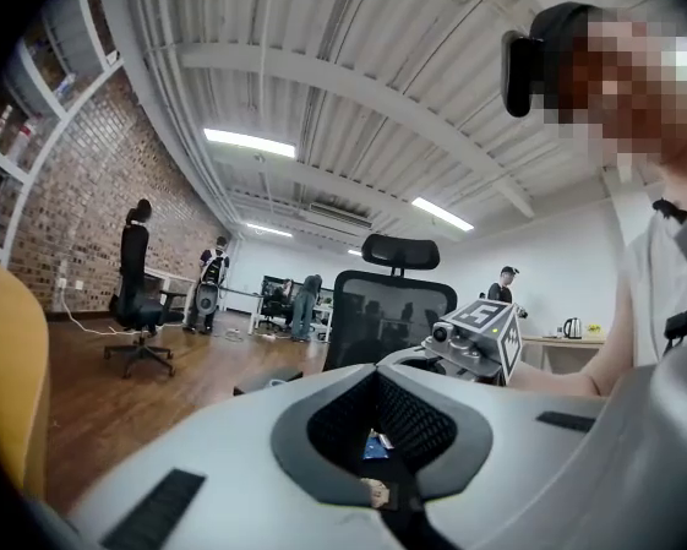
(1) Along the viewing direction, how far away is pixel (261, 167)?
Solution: 2.670 meters
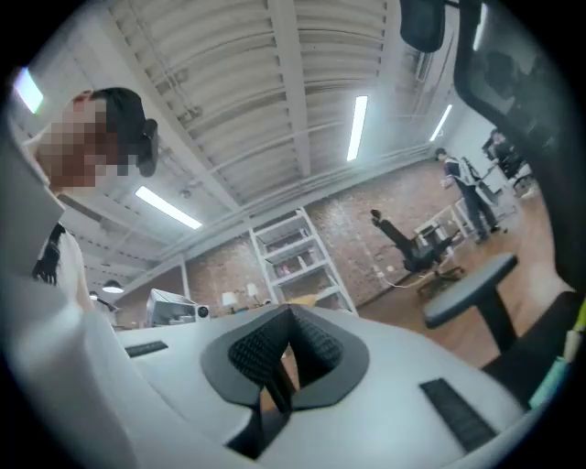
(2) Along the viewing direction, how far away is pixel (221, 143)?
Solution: 1.701 meters
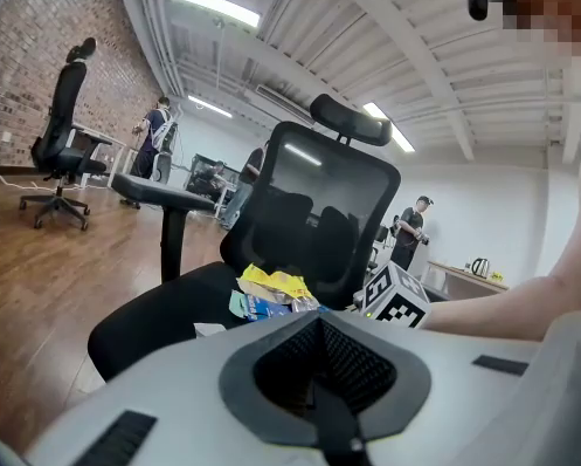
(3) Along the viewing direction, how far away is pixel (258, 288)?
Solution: 0.430 meters
